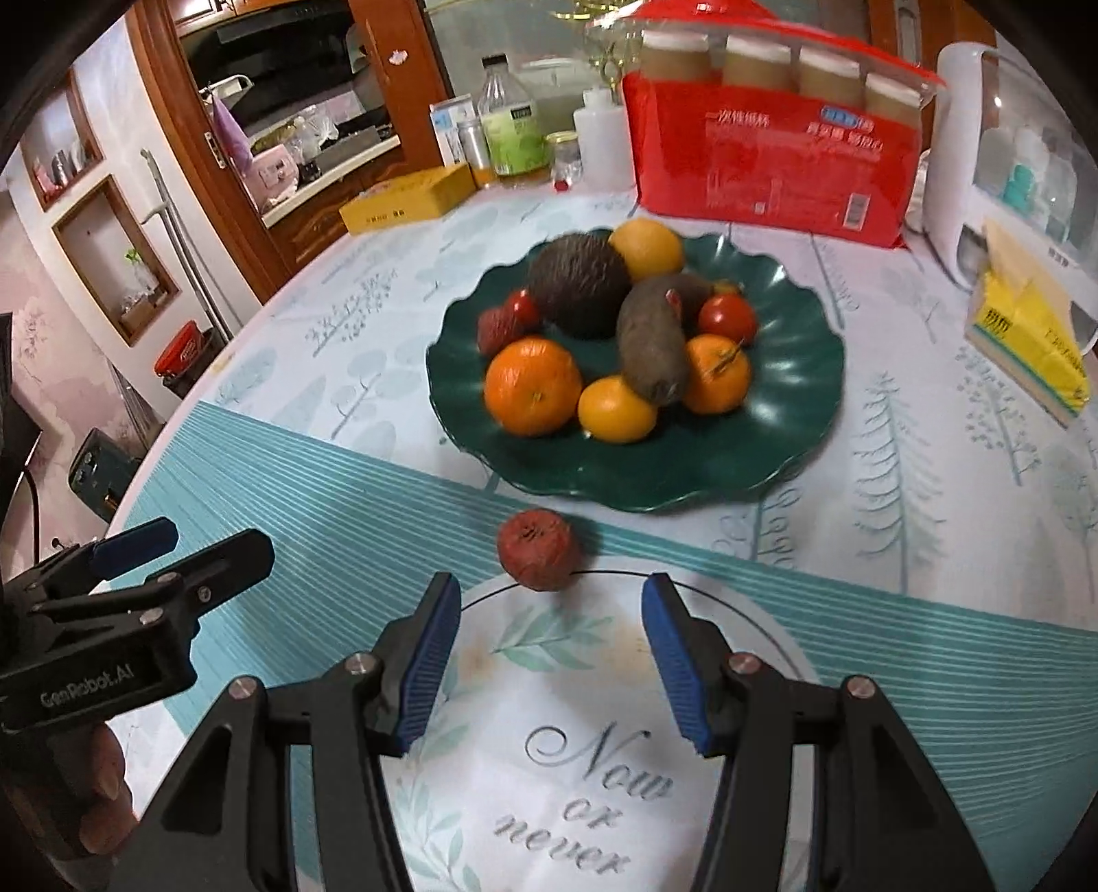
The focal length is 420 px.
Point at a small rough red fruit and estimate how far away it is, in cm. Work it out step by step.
Position in the image: (537, 549)
Edge pixels: (520, 513), (558, 589)
Size in the image = √((558 − 520)² + (589 − 513)²) = 85 px
True size ≈ 3.4 cm
Depth = focal length × true size / size in the image = 420 × 3.4 / 85 = 16.8 cm
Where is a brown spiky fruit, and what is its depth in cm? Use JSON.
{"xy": [580, 283], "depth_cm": 20.5}
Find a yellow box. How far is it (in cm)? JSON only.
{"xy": [405, 200], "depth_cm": 43.4}
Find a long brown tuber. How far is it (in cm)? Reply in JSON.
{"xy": [649, 337], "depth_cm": 16.2}
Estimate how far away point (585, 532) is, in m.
0.184
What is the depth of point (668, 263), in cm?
23.3
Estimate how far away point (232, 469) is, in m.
0.261
